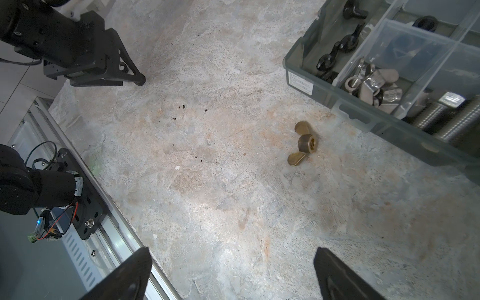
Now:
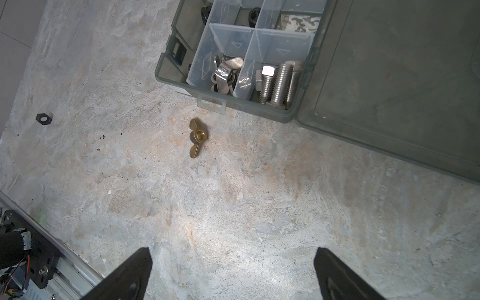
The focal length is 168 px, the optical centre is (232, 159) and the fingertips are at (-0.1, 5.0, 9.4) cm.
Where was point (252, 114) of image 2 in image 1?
[385, 140]
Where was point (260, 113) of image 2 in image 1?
[404, 143]
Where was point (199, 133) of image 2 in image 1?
[312, 141]
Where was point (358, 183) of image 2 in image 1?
out of view
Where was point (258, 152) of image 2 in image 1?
[379, 187]
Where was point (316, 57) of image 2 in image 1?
out of view
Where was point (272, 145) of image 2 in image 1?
[402, 185]
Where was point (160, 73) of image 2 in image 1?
[289, 60]
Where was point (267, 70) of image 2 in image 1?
[451, 98]
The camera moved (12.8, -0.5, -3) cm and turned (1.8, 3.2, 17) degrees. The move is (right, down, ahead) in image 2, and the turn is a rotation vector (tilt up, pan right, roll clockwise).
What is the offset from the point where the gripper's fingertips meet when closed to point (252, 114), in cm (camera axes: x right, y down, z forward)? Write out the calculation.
In image 1: (385, 140)
Lens distortion: small
With the camera's turn undone = (385, 140) rotated by (-1.8, -3.2, -17) degrees = (357, 106)
Parallax in x = 357 − 252 = 105 px
Pixels from centre = 357 − 232 = 125 px
Depth = (focal length × move right − pixels from centre × move ahead) ÷ parallax = (168 × 12.8 − 125 × (-3)) ÷ 105 = (2150.4 − (-375)) ÷ 105 = 2525.4 ÷ 105 = 24.1 cm
Right of the camera ≈ 2.9 cm
Down from the camera ≈ -6.0 cm
From the fingertips = (right, down, depth) − fingertips = (2.9, -6.0, 24.1) − (-0.1, 5.0, 9.4) = (3.0, -11.0, 14.7) cm
Between the fingers? no
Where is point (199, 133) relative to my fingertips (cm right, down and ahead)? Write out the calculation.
In image 1: (312, 141)
Lens distortion: small
With the camera's turn undone = (312, 141) rotated by (-1.8, -3.2, -17) degrees = (293, 126)
Parallax in x = 293 − 199 = 94 px
Pixels from centre = 293 − 232 = 61 px
Depth = (focal length × move right − pixels from centre × move ahead) ÷ parallax = (168 × 12.8 − 61 × (-3)) ÷ 94 = (2150.4 − (-183)) ÷ 94 = 2333.4 ÷ 94 = 24.8 cm
Right of the camera ≈ -4.8 cm
Down from the camera ≈ -3.6 cm
From the fingertips = (right, down, depth) − fingertips = (-4.8, -3.6, 24.8) − (-0.1, 5.0, 9.4) = (-4.7, -8.6, 15.4) cm
Between the fingers? no
